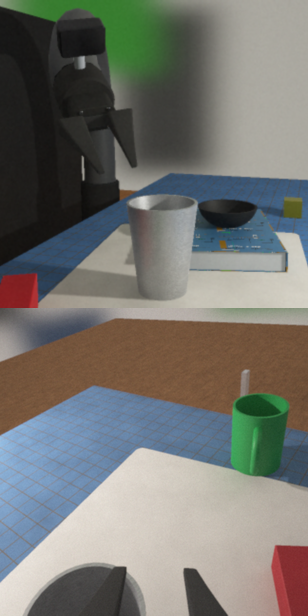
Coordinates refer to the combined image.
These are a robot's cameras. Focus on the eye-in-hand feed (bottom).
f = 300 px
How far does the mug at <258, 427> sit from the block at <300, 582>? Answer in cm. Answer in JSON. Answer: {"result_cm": 18.2}
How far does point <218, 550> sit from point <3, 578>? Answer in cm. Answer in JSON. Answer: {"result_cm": 23.7}
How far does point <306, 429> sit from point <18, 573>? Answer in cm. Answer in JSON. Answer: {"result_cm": 215.0}
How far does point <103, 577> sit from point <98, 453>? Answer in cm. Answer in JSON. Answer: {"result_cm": 31.2}
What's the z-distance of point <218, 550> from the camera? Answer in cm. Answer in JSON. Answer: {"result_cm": 32.5}
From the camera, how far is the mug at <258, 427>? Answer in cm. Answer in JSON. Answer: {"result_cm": 36.3}
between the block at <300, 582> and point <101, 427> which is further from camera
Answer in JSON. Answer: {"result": "point <101, 427>"}
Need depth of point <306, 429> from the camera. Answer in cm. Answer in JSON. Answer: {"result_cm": 208.4}
